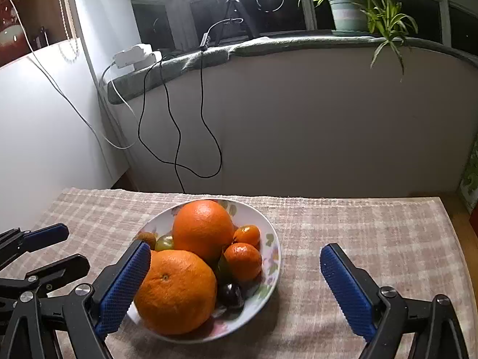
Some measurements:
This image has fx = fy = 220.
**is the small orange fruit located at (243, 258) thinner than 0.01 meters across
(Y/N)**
N

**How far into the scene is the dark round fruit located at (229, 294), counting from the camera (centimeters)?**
About 17.1 centimeters.

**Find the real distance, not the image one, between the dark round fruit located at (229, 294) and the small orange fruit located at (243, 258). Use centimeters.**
About 3.4 centimeters apart.

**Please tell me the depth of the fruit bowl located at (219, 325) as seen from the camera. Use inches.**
Looks like 6.2 inches.

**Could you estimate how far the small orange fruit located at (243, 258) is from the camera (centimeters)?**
Maybe 18.5 centimeters.

